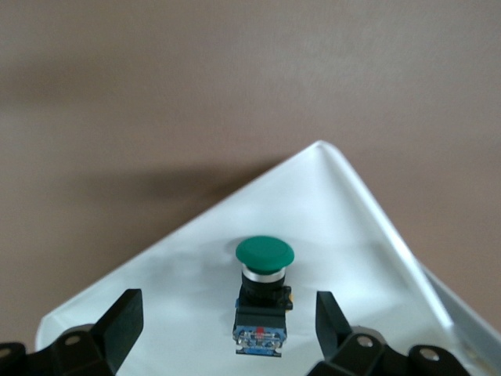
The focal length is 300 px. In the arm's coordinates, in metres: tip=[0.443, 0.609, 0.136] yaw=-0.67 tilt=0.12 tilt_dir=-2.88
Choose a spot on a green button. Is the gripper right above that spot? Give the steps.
Green button: at (264, 292)
Spot straight below the gripper: (240, 261)
Offset right in the image ≈ 0.017 m
Offset up in the image ≈ -0.023 m
Image right, in the arm's axes = (cos(yaw), sin(yaw)) = (cos(-0.67), sin(-0.67)) = (0.784, -0.621)
Image up, in the arm's axes = (-sin(yaw), cos(yaw)) = (0.621, 0.784)
Move = offset right * image right + offset up * image up = 0.017 * (0.784, -0.621) + (-0.023) * (0.621, 0.784) = (-0.001, -0.029) m
Goal = tip + move = (0.443, 0.609) + (-0.001, -0.029) = (0.442, 0.580) m
Length of the move = sqrt((-0.001)^2 + (-0.029)^2) = 0.029 m
Lined up (within 0.02 m)? 0.029 >= 0.02, so no
